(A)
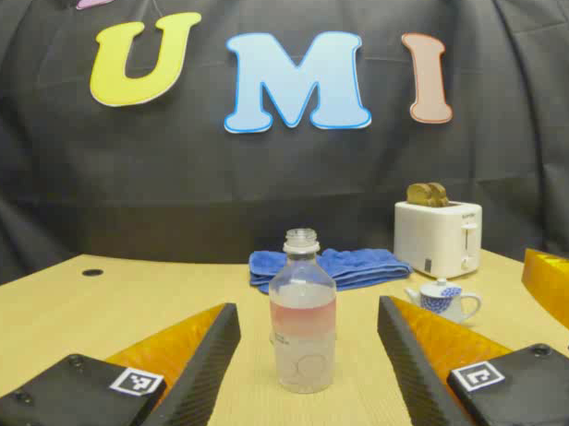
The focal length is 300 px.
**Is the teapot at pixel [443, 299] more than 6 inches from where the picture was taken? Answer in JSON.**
{"value": true}

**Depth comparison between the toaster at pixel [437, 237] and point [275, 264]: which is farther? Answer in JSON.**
{"value": "point [275, 264]"}

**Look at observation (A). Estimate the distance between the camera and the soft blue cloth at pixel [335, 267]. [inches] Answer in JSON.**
{"value_in": 23.5}

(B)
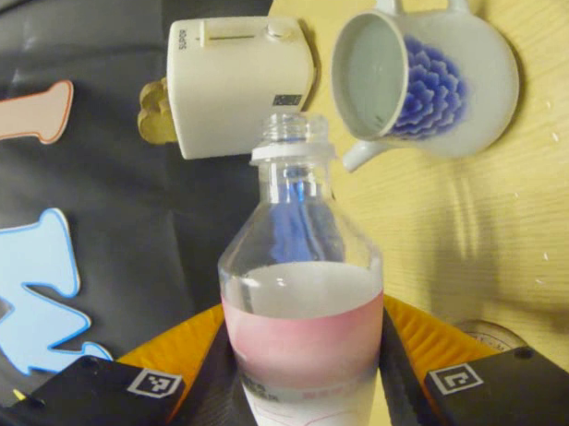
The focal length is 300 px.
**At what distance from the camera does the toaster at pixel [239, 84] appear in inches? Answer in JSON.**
{"value_in": 10.2}

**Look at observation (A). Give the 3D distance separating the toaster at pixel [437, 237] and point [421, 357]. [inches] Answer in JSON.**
{"value_in": 20.0}

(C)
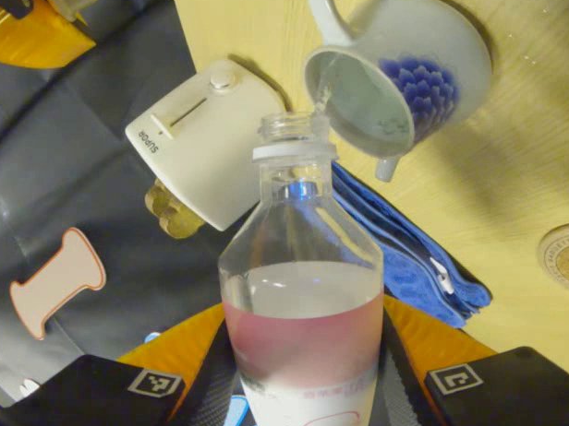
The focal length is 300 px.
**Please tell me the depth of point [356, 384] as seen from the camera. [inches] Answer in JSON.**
{"value_in": 3.8}

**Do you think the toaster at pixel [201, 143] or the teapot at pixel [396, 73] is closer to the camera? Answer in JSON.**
{"value": "teapot"}

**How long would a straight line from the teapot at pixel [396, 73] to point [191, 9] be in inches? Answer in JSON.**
{"value_in": 14.2}

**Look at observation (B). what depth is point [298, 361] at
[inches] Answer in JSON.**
{"value_in": 3.5}

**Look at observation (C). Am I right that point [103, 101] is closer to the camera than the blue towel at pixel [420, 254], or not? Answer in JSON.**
{"value": false}

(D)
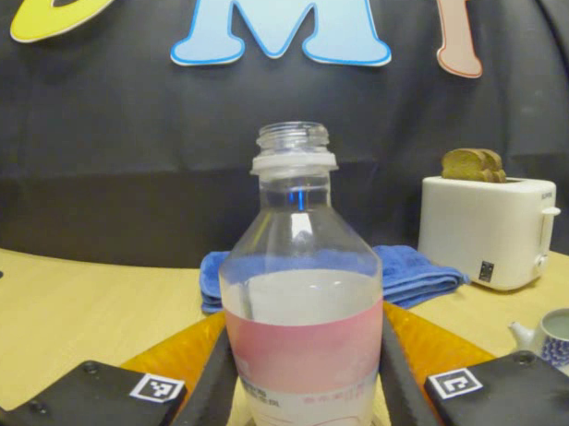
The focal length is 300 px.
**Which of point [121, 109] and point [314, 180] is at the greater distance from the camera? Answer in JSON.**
{"value": "point [121, 109]"}

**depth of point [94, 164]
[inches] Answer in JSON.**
{"value_in": 15.8}

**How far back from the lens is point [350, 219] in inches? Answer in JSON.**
{"value_in": 18.3}

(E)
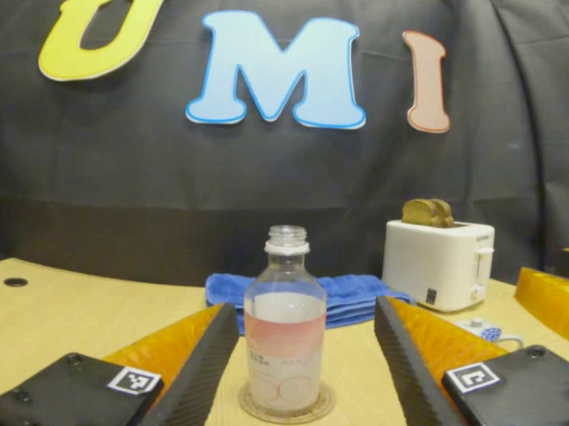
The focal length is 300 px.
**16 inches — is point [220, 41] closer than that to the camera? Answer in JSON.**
{"value": false}

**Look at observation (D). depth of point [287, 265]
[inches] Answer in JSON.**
{"value_in": 3.6}

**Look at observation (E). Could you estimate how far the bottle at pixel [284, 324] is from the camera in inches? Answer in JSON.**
{"value_in": 7.0}

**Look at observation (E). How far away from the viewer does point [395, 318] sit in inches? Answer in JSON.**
{"value_in": 4.9}

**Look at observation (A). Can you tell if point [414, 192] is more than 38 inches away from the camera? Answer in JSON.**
{"value": false}

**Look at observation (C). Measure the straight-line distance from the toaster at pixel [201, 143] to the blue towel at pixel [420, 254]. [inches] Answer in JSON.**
{"value_in": 11.0}

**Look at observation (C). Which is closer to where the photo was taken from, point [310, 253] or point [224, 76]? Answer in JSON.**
{"value": "point [310, 253]"}

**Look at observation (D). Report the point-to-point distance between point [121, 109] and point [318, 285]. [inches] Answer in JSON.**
{"value_in": 17.8}

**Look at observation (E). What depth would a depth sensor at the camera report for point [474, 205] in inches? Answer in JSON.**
{"value_in": 25.0}

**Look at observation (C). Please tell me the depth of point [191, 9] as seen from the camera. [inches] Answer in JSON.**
{"value_in": 11.6}

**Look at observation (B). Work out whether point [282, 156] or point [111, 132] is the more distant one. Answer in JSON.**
{"value": "point [111, 132]"}

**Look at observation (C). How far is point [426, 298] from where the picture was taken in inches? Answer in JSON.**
{"value_in": 14.9}

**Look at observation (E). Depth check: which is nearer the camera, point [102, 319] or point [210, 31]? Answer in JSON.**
{"value": "point [102, 319]"}

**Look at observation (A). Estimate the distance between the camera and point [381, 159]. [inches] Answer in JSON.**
{"value_in": 27.3}

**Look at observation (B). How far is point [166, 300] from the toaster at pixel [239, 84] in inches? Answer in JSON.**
{"value_in": 13.9}

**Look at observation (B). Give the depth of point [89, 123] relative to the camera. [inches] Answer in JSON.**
{"value_in": 15.3}

